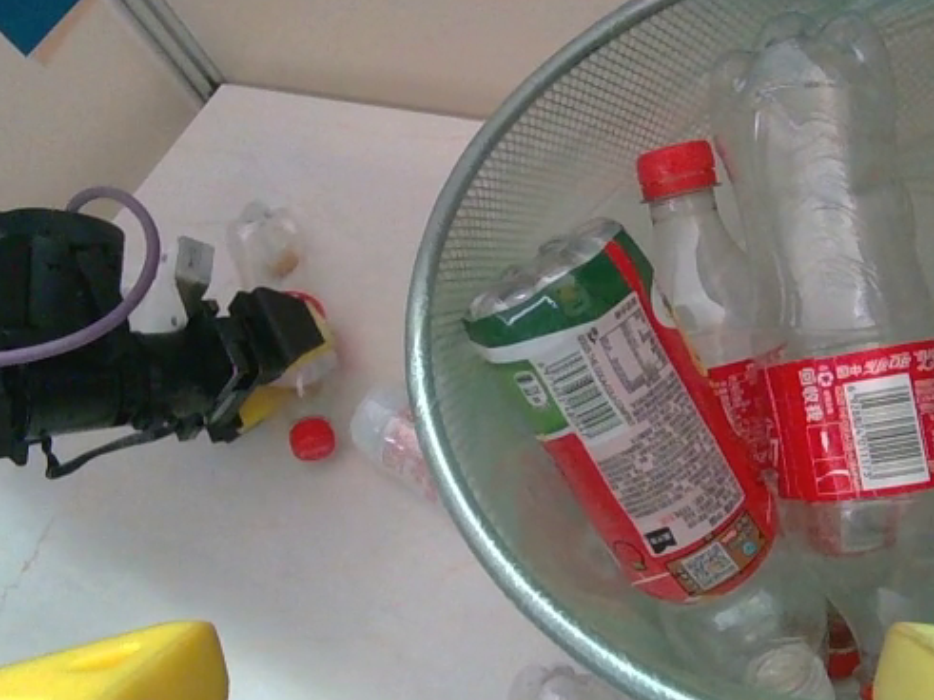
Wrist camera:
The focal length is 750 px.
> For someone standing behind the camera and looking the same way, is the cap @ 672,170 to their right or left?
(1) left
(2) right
2
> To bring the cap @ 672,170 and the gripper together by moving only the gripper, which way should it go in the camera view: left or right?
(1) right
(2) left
1
